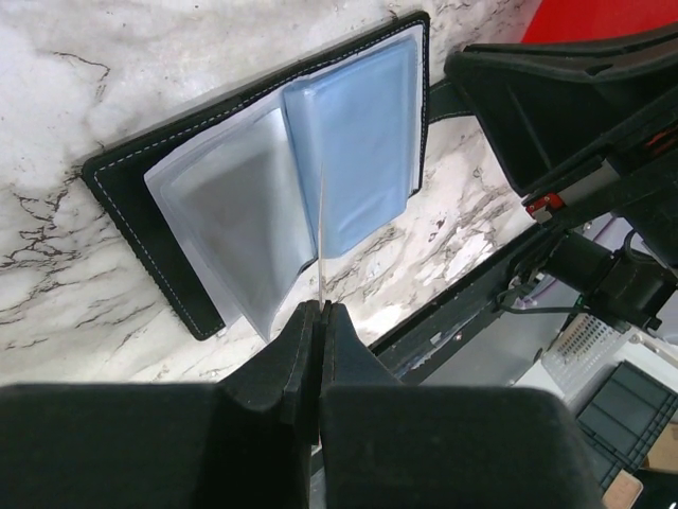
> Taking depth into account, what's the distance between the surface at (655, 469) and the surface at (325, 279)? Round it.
The distance is about 318 centimeters.
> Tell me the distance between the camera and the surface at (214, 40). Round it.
Looks like 14 centimeters.
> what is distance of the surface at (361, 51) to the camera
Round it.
Close to 18 centimeters.
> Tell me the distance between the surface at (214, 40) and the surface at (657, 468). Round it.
Roughly 331 centimeters in a straight line.
